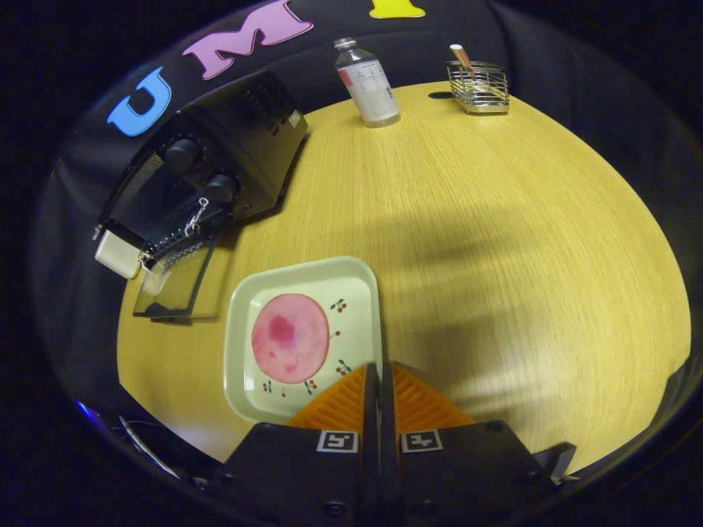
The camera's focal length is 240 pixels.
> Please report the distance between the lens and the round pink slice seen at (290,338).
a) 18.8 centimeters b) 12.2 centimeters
a
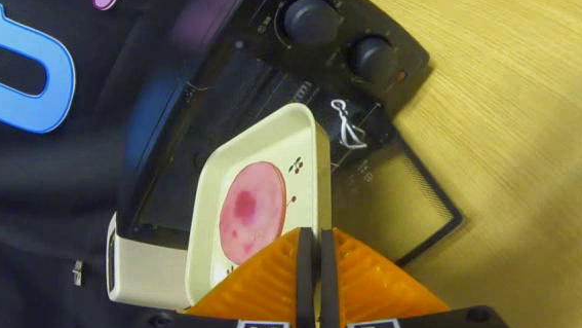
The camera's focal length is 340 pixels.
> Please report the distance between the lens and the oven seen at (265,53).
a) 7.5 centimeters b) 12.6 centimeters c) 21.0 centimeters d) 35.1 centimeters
c
